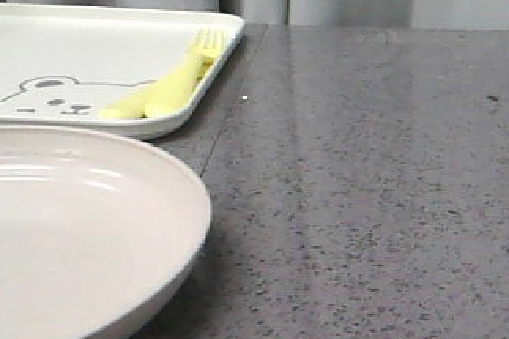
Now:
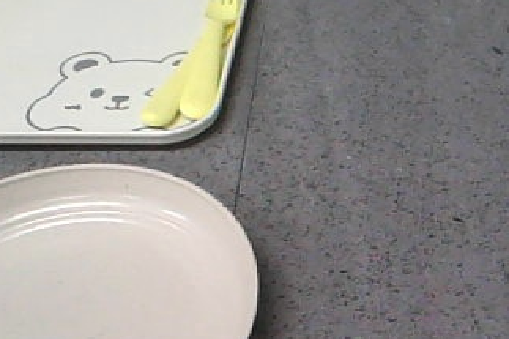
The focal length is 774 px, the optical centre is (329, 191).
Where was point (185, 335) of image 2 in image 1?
[111, 287]
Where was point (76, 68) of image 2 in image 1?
[38, 85]
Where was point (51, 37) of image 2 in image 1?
[18, 65]
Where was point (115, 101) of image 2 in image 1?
[75, 108]
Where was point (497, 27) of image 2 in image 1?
[491, 83]
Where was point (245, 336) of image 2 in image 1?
[186, 260]
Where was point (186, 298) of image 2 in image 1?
[120, 257]
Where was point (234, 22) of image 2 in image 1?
[213, 60]
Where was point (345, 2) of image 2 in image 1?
[333, 61]
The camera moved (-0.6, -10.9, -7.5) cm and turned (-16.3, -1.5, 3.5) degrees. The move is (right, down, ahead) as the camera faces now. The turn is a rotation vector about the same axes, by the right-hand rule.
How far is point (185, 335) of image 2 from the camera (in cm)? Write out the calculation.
Same point in image 1: (111, 287)
Lens distortion: small
With the camera's turn undone = (111, 287) rotated by (16.3, 1.5, -3.5) degrees = (132, 78)
Parallax in y = 78 - 335 = -257 px
Pixels from centre = 78 - 191 = -113 px
Depth = (focal length · move down - pixels from centre · move ahead) / parallax = (774 · (-10.9) - (-113) · (-7.5)) / (-257) = (-8436.6 - 847.5) / (-257) = -9284.1 / (-257) = 36.1 cm
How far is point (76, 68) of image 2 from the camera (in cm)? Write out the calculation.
Same point in image 1: (38, 85)
Lens distortion: small
With the camera's turn undone = (38, 85) rotated by (16.3, 1.5, -3.5) degrees = (25, -133)
Parallax in y = -133 - 68 = -201 px
Pixels from centre = -133 - 191 = -324 px
Depth = (focal length · move down - pixels from centre · move ahead) / parallax = (774 · (-10.9) - (-324) · (-7.5)) / (-201) = (-8436.6 - 2430) / (-201) = -10866.6 / (-201) = 54.1 cm
